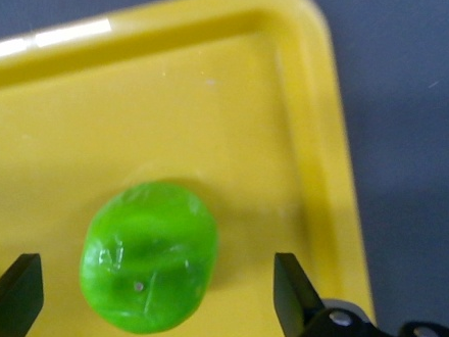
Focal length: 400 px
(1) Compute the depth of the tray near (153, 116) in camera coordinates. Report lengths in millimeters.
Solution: 241
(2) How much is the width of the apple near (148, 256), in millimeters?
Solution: 66
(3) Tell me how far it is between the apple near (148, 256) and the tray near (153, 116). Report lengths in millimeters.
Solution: 87
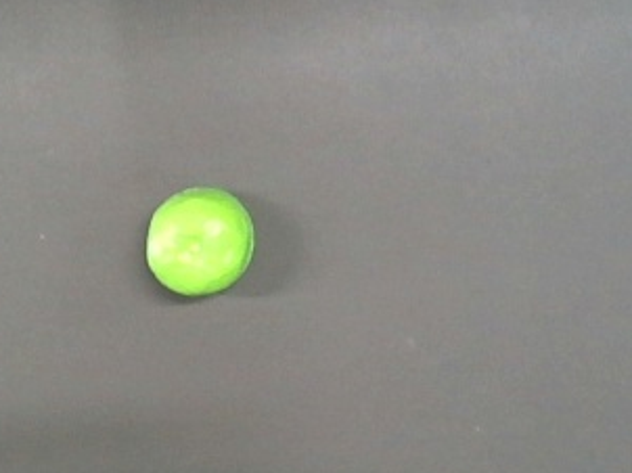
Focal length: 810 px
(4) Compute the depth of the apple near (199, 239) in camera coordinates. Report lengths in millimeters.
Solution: 545
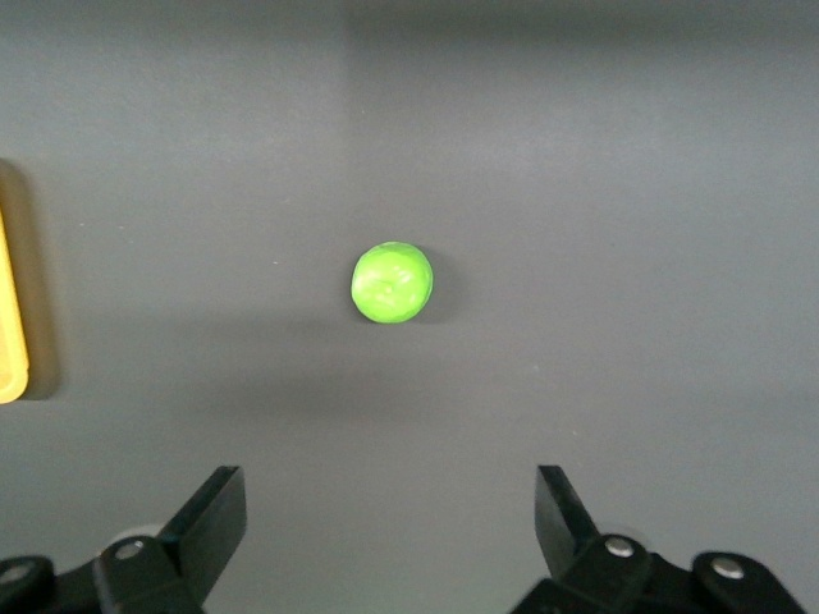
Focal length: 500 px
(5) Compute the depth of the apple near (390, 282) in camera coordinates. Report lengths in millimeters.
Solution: 438
